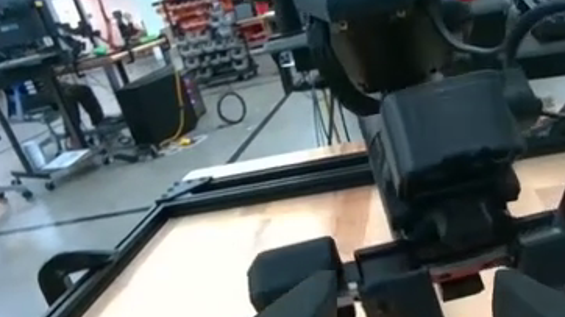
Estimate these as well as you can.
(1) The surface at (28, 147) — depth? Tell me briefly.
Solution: Along the camera's viewing axis, the surface at (28, 147) is 4267 millimetres out.
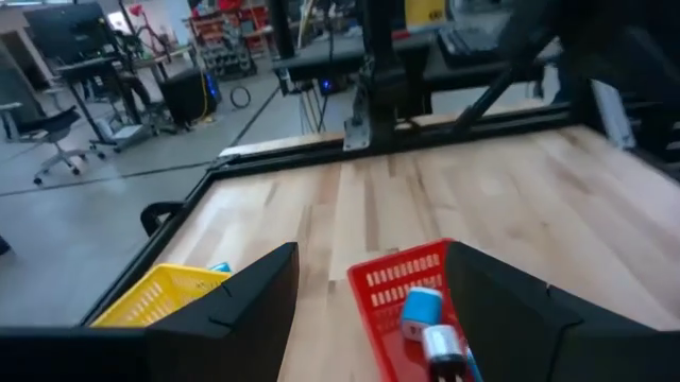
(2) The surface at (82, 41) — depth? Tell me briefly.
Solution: Along the camera's viewing axis, the surface at (82, 41) is 3472 millimetres out.
